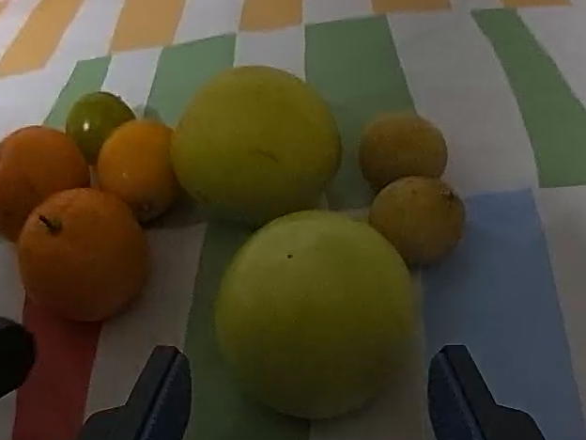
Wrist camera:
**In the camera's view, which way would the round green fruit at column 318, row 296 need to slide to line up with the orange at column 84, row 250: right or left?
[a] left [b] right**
[a]

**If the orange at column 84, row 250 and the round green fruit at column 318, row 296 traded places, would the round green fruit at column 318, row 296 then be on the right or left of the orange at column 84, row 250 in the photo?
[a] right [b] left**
[b]

